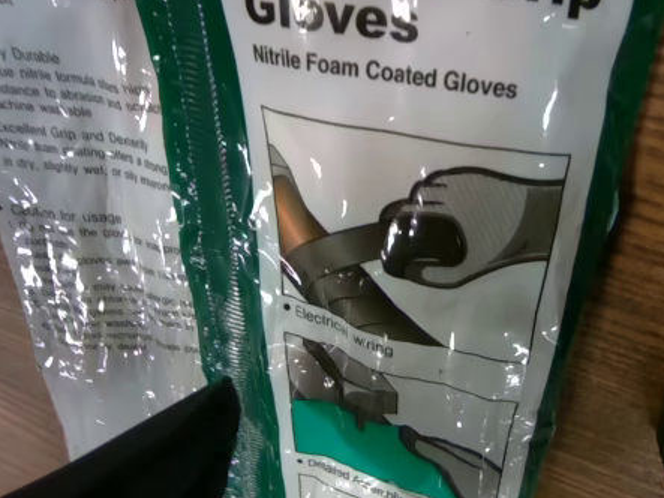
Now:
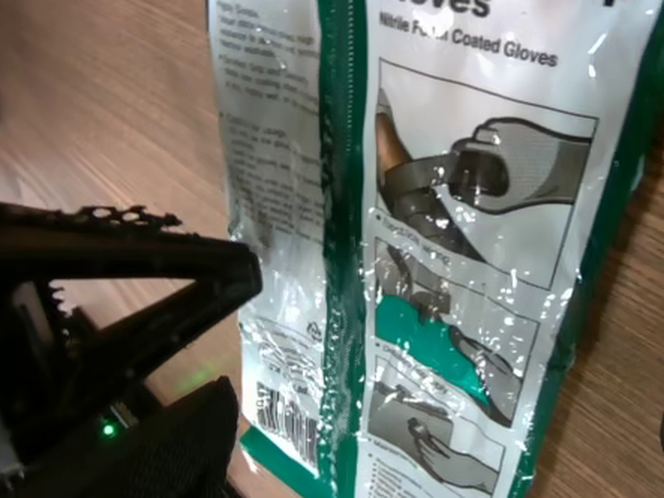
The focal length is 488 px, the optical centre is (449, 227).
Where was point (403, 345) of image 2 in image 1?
[337, 456]
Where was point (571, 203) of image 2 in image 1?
[546, 258]
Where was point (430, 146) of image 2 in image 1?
[351, 213]
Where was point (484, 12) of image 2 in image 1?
[410, 36]
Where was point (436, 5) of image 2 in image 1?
[338, 30]
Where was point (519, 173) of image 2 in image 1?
[478, 234]
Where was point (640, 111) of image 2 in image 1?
[609, 139]
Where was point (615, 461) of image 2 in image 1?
out of view
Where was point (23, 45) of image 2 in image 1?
out of view
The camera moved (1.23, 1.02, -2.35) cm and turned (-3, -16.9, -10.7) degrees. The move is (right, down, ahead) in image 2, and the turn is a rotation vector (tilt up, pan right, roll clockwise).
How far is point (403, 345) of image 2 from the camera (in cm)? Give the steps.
In image 1: (337, 456)
Lens distortion: small
Without the rotation = (337, 456) rotated by (3, 16.9, 10.7) degrees = (447, 408)
Shift in y = 408 - 345 = 63 px
Pixels from centre = 408 - 227 = 181 px
Depth = (focal length * move down - pixels from centre * move ahead) / shift = (488 * 1.02 - 181 * (-2.35)) / 63 = (497.76 - (-425.35)) / 63 = 923.11 / 63 = 14.7 cm
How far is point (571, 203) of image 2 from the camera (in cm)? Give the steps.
In image 1: (546, 258)
Lens distortion: small
Without the rotation = (546, 258) rotated by (3, 16.9, 10.7) degrees = (702, 268)
Shift in x = 702 - 571 = 131 px
Pixels from centre = 702 - 449 = 253 px
Depth = (focal length * move right - pixels from centre * move ahead) / shift = (488 * 1.23 - 253 * (-2.35)) / 131 = (600.24 - (-594.55)) / 131 = 1194.79 / 131 = 9.1 cm
